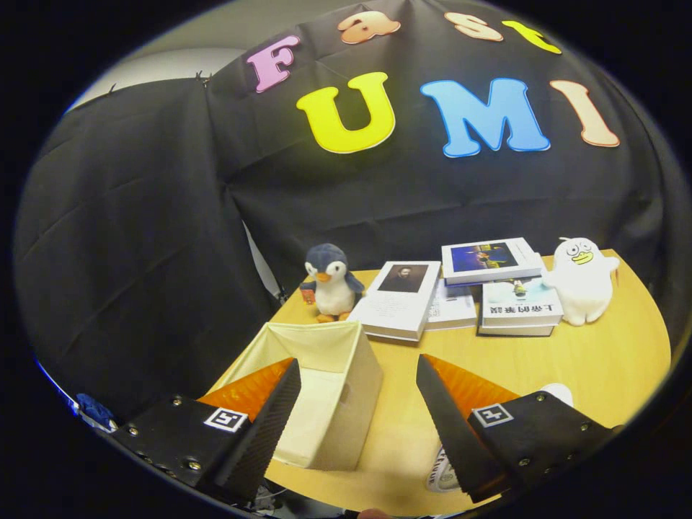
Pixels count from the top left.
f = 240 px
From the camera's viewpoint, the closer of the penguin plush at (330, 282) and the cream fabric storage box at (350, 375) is the cream fabric storage box.
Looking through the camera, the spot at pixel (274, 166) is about 85.0cm away.
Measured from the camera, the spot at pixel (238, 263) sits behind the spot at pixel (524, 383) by 76.5cm.
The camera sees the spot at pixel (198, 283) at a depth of 84.7cm.
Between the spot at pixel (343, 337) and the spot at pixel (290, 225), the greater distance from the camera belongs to the spot at pixel (290, 225).
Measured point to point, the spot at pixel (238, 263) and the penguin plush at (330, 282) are 65.3cm apart.
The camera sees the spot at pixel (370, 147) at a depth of 68.9cm.
